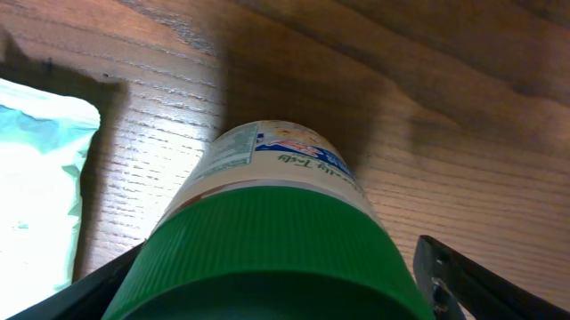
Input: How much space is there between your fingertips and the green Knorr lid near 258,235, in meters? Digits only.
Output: 0.049
